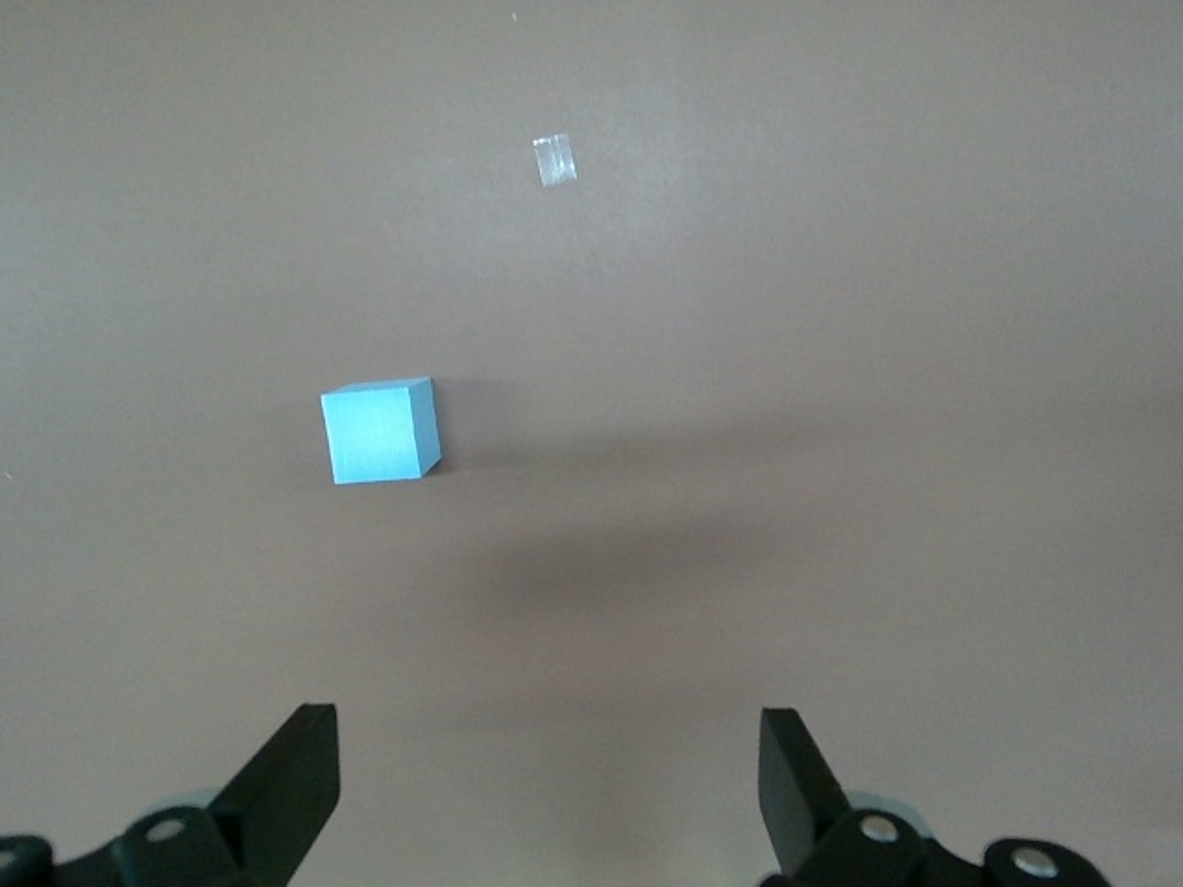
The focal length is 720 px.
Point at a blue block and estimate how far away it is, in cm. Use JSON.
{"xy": [379, 424], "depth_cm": 47.5}
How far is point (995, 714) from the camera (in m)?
0.579
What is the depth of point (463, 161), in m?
0.482
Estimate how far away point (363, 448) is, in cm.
47.9
